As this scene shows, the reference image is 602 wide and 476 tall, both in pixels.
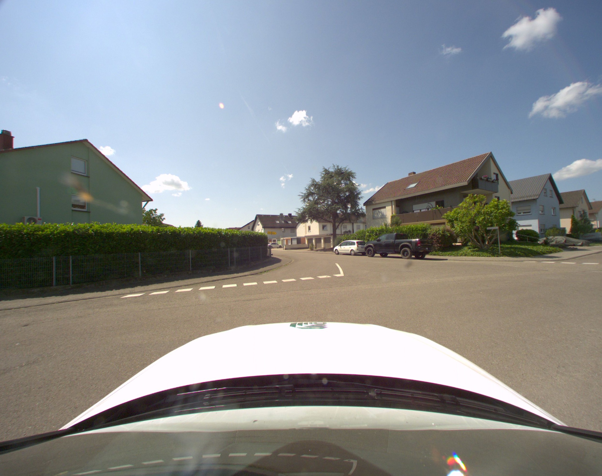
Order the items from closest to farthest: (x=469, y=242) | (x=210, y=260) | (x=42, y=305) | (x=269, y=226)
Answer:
(x=42, y=305) < (x=210, y=260) < (x=469, y=242) < (x=269, y=226)

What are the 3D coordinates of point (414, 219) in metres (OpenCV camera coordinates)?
(12.86, -2.05, 26.41)

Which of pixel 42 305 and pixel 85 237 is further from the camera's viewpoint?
pixel 85 237

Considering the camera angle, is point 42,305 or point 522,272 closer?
point 42,305

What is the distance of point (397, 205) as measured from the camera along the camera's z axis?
98.2 ft

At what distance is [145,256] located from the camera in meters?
10.3

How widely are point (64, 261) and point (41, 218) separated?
1029 centimetres

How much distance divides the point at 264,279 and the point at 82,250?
7.17 m

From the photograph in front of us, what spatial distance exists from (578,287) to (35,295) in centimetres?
1621

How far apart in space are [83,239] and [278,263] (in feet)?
35.0

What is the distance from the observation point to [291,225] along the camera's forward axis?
73.9m

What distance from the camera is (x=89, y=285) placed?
8769 mm

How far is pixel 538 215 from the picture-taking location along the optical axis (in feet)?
106

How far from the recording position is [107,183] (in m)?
19.0

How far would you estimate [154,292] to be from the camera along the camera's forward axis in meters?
7.72

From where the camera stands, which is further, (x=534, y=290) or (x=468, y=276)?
(x=468, y=276)

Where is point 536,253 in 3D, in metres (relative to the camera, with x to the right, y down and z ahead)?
(17.63, 1.24, 17.16)

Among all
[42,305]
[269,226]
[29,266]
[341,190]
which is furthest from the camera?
[269,226]

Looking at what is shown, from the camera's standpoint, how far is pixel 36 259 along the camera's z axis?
26.9 ft

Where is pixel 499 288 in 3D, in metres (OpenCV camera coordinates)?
(5.14, 1.34, 5.96)

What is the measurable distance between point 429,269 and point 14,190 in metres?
23.8

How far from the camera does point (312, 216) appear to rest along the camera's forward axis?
36458 mm

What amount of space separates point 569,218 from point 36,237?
6995 cm
